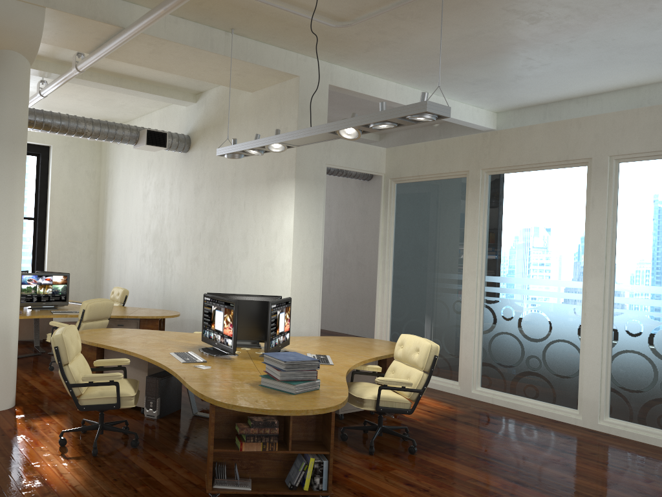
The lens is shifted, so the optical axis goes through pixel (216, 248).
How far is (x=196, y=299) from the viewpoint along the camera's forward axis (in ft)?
31.7

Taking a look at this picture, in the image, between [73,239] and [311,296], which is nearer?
[311,296]

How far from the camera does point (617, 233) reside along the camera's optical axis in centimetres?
612

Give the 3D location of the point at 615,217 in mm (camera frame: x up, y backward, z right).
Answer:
(335, -6123, 4264)

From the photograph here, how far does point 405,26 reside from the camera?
6.66m

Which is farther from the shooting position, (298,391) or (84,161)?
(84,161)

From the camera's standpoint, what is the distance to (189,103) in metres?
9.94

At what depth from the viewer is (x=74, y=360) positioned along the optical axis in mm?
4949

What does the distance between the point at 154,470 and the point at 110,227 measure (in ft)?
28.9

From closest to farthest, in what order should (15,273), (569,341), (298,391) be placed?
(298,391)
(15,273)
(569,341)

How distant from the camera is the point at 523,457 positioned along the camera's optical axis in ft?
17.0

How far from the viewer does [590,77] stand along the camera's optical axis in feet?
26.8

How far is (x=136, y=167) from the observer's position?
11839 millimetres

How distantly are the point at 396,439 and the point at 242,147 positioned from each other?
3426 millimetres

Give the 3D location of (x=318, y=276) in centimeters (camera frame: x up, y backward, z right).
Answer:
(-38, -795, 141)

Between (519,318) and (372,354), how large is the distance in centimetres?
232

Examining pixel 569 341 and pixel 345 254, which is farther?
pixel 345 254

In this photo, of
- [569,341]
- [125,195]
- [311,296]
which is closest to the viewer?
[569,341]

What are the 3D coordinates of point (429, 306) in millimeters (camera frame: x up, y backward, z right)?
(-809, -8020, 2981)

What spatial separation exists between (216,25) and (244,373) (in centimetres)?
426

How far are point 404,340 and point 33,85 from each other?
7.46 m

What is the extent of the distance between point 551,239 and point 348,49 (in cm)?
340

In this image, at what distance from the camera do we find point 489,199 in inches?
289
